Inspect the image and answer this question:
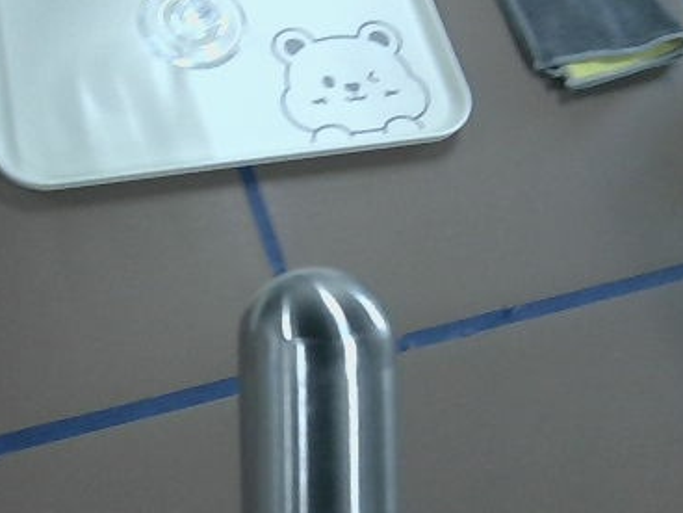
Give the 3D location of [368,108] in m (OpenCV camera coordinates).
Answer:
(0.018, -0.097, 0.566)

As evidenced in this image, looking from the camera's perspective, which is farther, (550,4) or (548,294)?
(550,4)

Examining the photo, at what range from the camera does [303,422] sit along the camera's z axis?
4.16 inches

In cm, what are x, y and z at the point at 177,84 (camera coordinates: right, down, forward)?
(-10.3, -10.8, 53.2)

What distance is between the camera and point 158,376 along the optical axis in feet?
1.49

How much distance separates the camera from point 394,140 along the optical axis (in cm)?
55.8

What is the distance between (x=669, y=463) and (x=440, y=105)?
0.26 metres

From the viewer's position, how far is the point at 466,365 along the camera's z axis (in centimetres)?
51.1

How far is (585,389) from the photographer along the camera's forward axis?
1.730 ft

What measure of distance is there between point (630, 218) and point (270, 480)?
52.8cm

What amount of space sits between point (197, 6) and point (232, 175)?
12.3 centimetres

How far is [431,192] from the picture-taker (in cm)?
55.6

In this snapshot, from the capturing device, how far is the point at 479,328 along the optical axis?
0.52m

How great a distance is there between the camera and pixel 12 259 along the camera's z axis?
1.500 feet

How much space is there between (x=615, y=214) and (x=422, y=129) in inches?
5.51

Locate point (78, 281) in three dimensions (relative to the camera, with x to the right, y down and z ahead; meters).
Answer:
(-0.144, 0.014, 0.463)

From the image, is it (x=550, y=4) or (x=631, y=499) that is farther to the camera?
(x=550, y=4)

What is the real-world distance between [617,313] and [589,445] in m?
0.09

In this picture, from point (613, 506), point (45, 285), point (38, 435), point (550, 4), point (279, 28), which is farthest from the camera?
point (550, 4)

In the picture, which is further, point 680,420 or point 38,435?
point 680,420

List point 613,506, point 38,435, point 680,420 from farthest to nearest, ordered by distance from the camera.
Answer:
point 680,420, point 613,506, point 38,435

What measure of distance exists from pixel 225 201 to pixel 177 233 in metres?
0.04

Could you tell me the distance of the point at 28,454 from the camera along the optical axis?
1.376 ft
